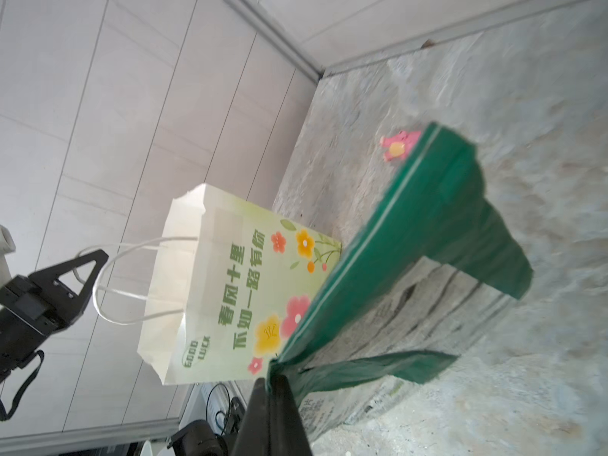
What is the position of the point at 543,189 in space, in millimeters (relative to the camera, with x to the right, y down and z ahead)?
(248, -36, 304)

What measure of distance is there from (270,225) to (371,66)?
0.399 m

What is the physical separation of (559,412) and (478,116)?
31.2cm

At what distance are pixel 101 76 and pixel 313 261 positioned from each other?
1.700 feet

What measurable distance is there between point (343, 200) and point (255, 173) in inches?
12.10

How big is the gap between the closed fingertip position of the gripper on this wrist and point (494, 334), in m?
0.299

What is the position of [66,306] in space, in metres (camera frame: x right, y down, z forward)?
(-0.301, 0.092, 0.284)

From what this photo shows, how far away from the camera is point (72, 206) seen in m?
0.474

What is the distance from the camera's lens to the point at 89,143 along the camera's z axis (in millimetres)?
471

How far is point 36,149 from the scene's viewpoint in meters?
0.425

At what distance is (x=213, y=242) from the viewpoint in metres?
0.278

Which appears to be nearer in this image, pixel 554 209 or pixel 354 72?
pixel 554 209

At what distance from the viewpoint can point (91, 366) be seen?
563 mm

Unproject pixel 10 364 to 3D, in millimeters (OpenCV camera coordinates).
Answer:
(-329, 142, 240)

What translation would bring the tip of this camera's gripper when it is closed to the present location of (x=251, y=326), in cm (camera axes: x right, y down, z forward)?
(-5.6, 6.1, 22.0)

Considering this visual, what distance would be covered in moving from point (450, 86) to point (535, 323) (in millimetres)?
310

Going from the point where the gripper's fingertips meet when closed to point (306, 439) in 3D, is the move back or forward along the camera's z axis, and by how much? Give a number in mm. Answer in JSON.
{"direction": "back", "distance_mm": 30}

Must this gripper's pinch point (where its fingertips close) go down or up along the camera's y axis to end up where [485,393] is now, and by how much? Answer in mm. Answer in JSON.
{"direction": "down", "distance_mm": 107}

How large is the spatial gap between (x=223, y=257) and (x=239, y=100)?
1.570 ft

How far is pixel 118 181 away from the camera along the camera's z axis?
51.5 cm

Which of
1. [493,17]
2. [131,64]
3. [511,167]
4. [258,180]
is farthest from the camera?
[258,180]

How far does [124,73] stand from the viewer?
1.573 ft

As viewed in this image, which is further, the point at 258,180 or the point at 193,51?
the point at 258,180

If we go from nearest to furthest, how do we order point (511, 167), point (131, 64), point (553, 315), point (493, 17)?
point (553, 315) → point (511, 167) → point (493, 17) → point (131, 64)

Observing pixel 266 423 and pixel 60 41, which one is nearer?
pixel 266 423

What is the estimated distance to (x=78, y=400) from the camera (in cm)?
56.5

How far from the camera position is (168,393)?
0.710 metres
